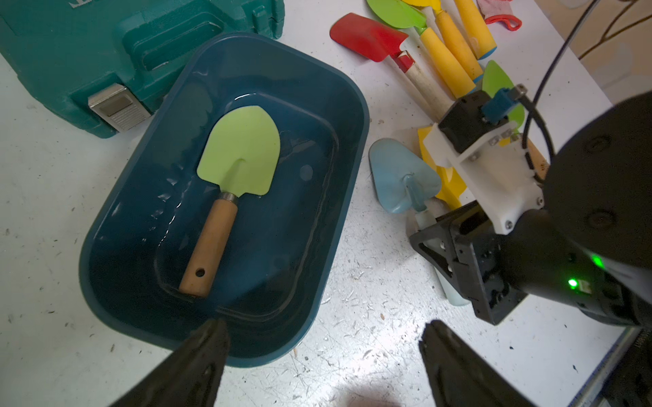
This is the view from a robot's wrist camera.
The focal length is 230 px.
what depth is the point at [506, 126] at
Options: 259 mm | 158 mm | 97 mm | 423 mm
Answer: 158 mm
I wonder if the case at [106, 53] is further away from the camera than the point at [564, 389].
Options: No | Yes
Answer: No
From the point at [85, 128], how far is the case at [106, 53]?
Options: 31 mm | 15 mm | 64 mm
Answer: 64 mm
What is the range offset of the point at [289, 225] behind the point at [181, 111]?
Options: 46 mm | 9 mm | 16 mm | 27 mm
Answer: 46 mm
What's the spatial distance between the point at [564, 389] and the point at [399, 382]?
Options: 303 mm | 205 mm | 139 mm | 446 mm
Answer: 205 mm
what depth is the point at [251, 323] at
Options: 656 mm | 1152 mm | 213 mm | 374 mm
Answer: 213 mm
